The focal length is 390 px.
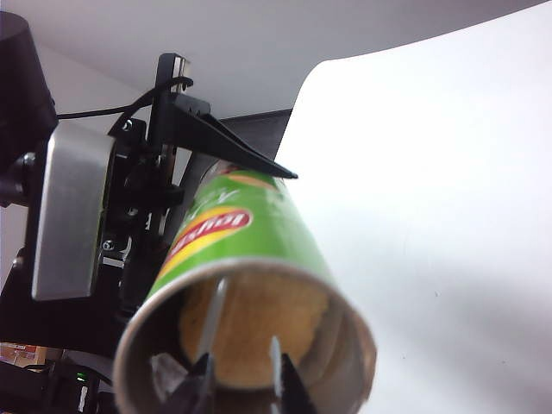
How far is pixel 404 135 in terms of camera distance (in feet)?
1.406

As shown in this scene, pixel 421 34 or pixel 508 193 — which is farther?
pixel 421 34

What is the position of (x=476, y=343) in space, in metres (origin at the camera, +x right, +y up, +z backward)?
(0.142, -0.100, -0.287)

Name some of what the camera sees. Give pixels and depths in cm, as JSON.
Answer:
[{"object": "green chips can", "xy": [216, 323], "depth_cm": 13.3}]

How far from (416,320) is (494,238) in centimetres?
9.3

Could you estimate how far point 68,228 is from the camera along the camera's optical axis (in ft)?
0.556

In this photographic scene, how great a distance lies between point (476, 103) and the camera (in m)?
0.363

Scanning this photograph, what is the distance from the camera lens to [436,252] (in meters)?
0.342

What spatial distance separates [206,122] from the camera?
231 millimetres

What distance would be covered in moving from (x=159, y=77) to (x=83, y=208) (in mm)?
107

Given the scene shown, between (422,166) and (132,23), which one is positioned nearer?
(422,166)

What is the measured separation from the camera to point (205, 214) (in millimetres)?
151

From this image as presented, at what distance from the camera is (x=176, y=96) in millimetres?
230

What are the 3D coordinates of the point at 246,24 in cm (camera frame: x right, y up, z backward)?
(-11.8, 61.4, -133.6)

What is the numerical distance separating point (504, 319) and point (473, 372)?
4.4cm

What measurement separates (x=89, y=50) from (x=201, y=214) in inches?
96.62

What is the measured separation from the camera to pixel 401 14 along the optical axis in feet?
3.279
